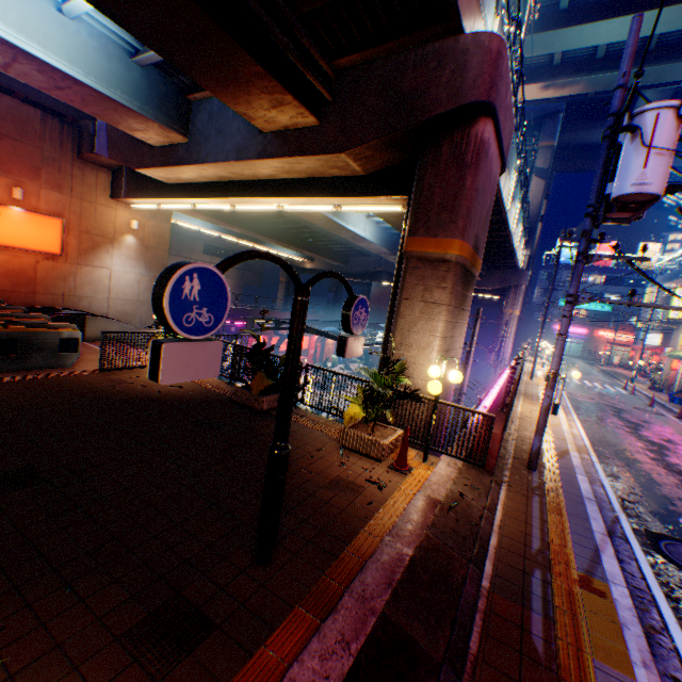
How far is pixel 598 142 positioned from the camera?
36.6 m

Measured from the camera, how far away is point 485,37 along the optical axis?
7121mm

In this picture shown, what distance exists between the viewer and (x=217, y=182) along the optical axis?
13094 millimetres

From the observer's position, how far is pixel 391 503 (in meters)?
5.52

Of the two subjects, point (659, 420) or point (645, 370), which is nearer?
point (659, 420)

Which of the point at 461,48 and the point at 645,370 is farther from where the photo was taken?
the point at 645,370

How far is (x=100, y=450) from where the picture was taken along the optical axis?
226 inches

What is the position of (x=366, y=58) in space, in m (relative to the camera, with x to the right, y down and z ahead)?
(0.61, -6.89, 8.30)

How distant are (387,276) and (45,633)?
141 feet

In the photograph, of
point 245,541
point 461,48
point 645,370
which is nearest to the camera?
point 245,541

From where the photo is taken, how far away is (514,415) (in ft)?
42.8

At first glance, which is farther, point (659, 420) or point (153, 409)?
point (659, 420)

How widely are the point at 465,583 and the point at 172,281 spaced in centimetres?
478

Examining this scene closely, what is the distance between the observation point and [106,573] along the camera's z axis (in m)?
3.47

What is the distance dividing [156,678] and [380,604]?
6.78 feet

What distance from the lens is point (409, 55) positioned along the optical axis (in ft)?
25.8

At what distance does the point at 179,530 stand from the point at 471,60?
10027 millimetres

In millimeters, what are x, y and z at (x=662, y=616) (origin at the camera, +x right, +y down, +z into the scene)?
(4324, 3708, 4590)

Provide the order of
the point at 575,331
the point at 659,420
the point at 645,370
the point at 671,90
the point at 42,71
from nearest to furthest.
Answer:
the point at 42,71
the point at 659,420
the point at 671,90
the point at 645,370
the point at 575,331

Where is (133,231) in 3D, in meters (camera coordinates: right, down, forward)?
(-10.92, -5.76, 17.97)

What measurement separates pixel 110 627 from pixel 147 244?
1954 centimetres

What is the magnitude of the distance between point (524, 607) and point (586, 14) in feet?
108

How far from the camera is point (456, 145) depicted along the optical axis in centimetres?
793
